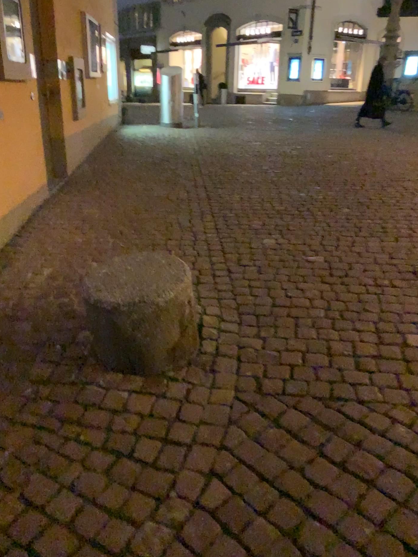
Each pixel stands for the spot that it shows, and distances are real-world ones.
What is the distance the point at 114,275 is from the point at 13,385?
2.06 feet

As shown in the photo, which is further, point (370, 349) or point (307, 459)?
point (370, 349)

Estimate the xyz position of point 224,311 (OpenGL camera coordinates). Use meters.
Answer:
(0.09, -0.18, -2.61)

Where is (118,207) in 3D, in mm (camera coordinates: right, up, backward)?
(-835, 658, -4377)

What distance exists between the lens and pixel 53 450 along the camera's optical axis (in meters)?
1.70

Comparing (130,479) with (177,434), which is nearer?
(130,479)

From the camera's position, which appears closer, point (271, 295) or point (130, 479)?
point (130, 479)

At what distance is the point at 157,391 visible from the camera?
1.99 m

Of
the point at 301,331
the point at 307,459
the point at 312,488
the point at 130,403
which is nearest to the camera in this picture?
the point at 312,488

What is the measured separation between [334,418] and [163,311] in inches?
31.4

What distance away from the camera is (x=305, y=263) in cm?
319

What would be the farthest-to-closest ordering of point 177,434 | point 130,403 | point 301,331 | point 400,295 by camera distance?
point 400,295, point 301,331, point 130,403, point 177,434

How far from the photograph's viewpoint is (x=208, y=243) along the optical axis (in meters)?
3.57

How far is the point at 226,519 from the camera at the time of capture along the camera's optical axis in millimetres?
1448

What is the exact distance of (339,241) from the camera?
358 centimetres

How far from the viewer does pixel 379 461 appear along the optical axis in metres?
1.60

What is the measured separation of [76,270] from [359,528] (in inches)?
87.7

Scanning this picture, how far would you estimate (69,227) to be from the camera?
149 inches

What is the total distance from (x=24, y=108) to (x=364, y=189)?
3.35m

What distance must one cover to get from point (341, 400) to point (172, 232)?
2226 mm

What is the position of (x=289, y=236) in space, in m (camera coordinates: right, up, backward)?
(0.63, 0.33, -3.69)

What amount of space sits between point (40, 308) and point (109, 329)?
0.76m

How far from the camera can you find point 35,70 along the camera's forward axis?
12.9 feet
